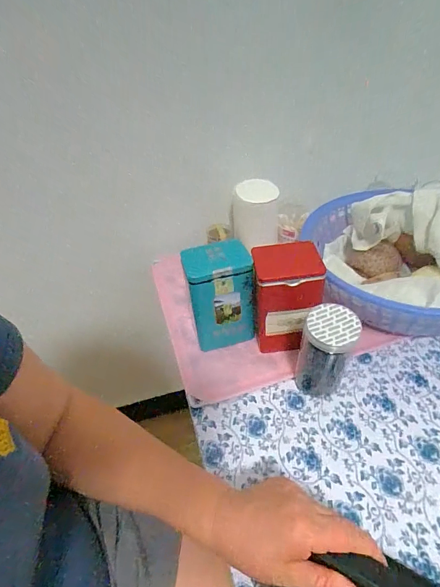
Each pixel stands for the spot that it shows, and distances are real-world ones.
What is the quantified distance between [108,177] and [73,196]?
0.312 feet

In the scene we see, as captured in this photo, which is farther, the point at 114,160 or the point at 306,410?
the point at 114,160

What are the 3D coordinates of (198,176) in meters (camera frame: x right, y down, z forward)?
(-0.031, -0.172, 0.508)

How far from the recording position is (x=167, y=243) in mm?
656

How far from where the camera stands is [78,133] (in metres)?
0.54

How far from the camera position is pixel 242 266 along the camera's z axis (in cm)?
42.7

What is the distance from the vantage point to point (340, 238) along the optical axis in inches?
24.24

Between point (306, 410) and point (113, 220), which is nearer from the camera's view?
point (306, 410)

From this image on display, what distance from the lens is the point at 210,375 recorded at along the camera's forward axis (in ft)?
1.59

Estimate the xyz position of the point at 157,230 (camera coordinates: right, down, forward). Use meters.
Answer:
(-0.115, -0.118, 0.642)

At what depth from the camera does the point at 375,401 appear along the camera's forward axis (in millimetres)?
433

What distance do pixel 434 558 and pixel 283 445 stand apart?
161 mm

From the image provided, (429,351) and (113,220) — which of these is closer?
(429,351)

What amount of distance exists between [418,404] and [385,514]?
0.465 feet

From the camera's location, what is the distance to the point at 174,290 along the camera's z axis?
24.76 inches

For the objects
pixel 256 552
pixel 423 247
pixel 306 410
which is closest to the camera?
pixel 256 552

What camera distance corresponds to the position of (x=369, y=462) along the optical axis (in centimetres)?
37.9

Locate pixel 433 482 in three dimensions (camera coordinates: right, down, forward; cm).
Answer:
(22.2, 19.6, 35.9)

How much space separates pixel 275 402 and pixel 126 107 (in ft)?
1.40

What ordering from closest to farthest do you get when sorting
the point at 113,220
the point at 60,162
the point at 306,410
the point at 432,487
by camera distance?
the point at 432,487
the point at 306,410
the point at 60,162
the point at 113,220

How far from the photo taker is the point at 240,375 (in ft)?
1.56

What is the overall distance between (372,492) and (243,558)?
0.576 feet

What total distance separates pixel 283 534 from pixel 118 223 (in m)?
0.56
